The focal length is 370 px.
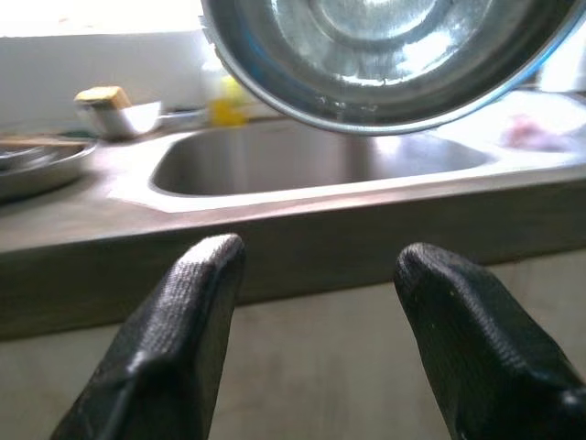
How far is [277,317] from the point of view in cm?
36.0

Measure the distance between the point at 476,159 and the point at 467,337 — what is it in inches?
19.39

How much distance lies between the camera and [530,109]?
531 millimetres

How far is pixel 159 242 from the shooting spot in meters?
0.286

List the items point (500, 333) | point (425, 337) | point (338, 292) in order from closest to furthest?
1. point (500, 333)
2. point (425, 337)
3. point (338, 292)

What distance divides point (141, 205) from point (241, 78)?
0.728 ft

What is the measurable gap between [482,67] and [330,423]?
424 mm

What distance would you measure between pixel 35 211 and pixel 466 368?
15.20 inches

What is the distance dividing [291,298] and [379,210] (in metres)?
0.115

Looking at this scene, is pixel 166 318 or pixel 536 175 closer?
pixel 166 318

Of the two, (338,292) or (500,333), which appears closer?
(500,333)

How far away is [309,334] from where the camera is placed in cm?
37.8

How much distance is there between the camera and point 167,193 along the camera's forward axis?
36.3cm

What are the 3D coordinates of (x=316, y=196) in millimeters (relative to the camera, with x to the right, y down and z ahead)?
(18, -20, 337)

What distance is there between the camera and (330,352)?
1.300 feet

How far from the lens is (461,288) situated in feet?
0.238

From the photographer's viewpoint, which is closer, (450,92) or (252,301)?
(450,92)

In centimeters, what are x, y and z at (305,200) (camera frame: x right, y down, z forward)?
(0.8, -1.7, 32.9)

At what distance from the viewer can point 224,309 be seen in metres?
0.079

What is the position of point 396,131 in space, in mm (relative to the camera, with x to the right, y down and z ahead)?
(42, -37, 156)

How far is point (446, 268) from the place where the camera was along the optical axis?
3.17 inches

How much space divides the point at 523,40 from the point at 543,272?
33.9 cm

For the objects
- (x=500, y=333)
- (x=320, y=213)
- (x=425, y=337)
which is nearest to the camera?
(x=500, y=333)
